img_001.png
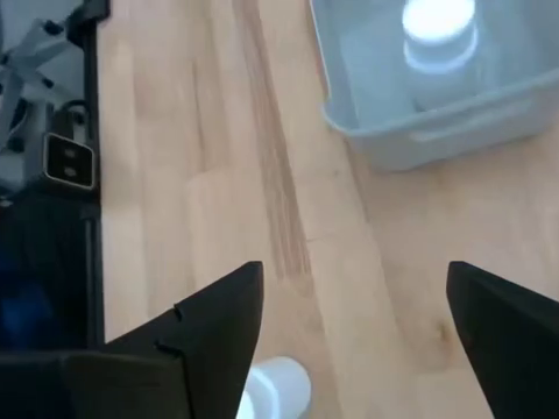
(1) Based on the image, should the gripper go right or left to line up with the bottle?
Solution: right
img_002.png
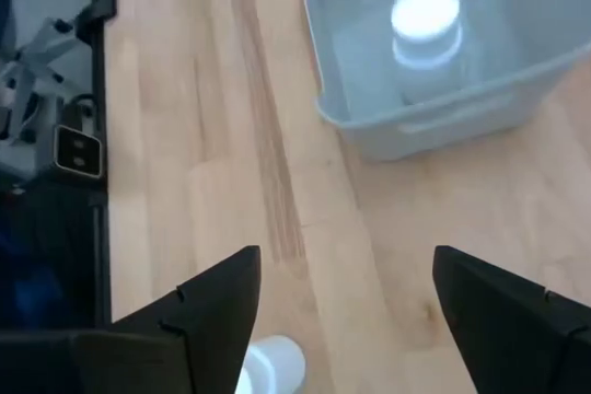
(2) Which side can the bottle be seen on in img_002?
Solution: right
